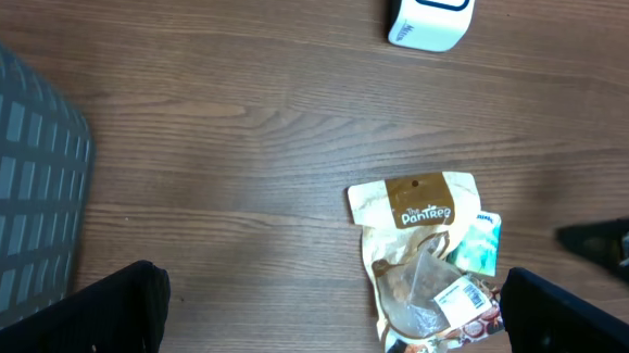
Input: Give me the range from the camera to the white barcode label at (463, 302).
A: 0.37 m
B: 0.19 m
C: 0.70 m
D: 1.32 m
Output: A
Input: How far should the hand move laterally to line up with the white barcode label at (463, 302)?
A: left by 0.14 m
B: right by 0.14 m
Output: B
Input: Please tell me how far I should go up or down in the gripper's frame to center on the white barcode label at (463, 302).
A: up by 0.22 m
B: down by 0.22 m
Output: B
